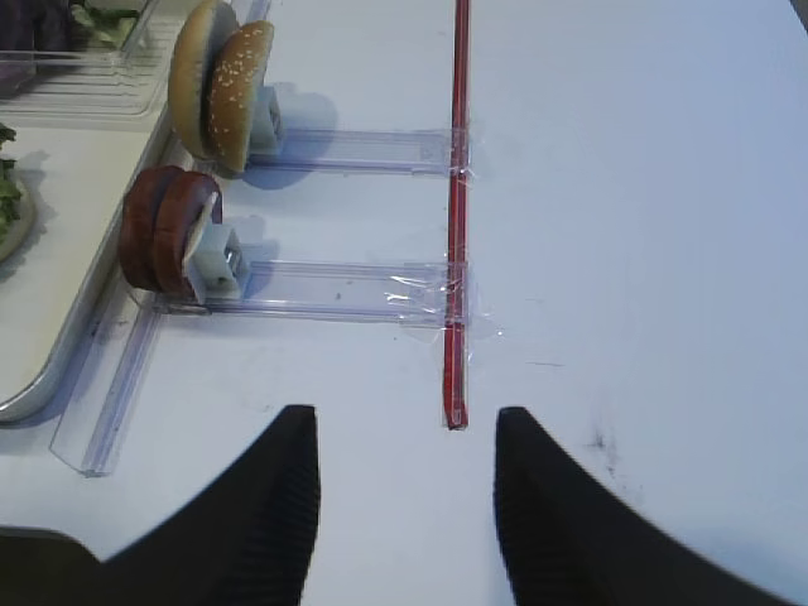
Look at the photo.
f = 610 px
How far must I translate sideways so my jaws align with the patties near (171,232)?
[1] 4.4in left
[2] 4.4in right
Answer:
1
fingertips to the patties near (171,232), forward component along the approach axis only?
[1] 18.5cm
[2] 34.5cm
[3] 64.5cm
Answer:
1
